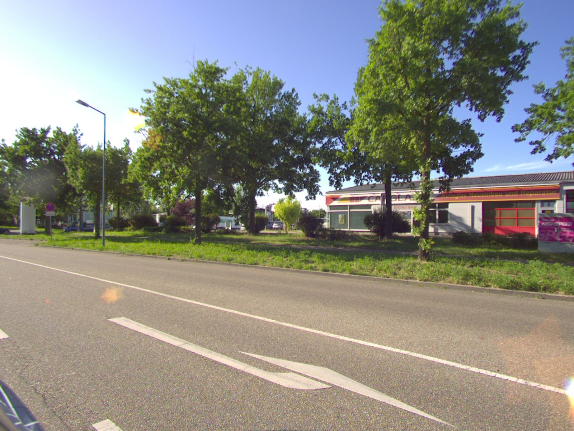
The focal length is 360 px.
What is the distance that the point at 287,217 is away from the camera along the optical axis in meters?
40.2

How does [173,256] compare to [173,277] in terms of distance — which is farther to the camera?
[173,256]

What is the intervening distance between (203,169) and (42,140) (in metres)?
25.8

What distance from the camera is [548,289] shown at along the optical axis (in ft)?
27.4

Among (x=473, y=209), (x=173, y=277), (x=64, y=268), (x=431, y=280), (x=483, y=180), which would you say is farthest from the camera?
(x=483, y=180)

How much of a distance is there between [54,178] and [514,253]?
36001 mm

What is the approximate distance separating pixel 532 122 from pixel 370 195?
17766 mm

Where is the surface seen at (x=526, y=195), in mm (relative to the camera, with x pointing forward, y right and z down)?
(26433, 17674, -1416)

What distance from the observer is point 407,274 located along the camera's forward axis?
10185 mm

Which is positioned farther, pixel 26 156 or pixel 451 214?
pixel 26 156

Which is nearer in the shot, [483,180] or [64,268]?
[64,268]

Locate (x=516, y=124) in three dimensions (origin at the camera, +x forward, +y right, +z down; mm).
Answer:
(17179, 10998, -4252)

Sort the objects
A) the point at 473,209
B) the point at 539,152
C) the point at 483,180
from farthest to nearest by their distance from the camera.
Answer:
the point at 483,180
the point at 473,209
the point at 539,152

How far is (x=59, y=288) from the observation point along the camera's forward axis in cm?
853

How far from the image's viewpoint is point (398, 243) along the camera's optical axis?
808 inches

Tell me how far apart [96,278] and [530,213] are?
2866cm

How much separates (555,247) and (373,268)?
9.35 metres

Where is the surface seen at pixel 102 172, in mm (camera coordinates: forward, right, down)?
(26534, -13711, -3097)

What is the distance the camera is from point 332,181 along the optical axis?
2215 cm

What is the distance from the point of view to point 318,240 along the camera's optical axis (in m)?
25.4

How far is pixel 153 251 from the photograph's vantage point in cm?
1825

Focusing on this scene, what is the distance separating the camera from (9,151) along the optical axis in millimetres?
30669

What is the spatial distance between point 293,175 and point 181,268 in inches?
667
